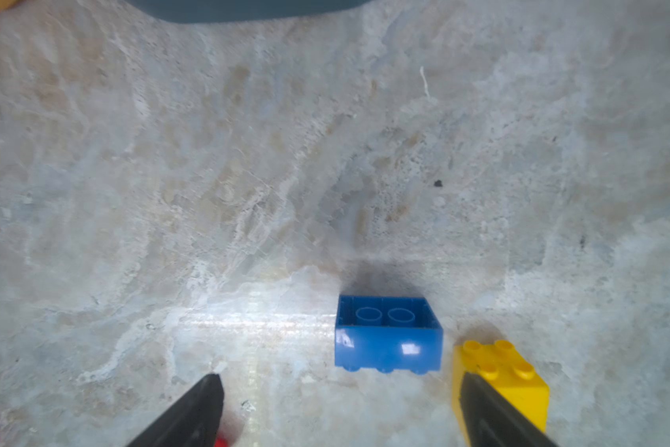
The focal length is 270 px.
Prompt: Is the x-value of the yellow brick located at (x=504, y=378) larger than that of the upside-down blue brick located at (x=386, y=345) in the image?
Response: yes

Prompt: In image coordinates where x increases rightward, what sign, positive or negative, does the horizontal displacement from the yellow brick located at (x=504, y=378) to the upside-down blue brick located at (x=386, y=345) have?
Response: negative

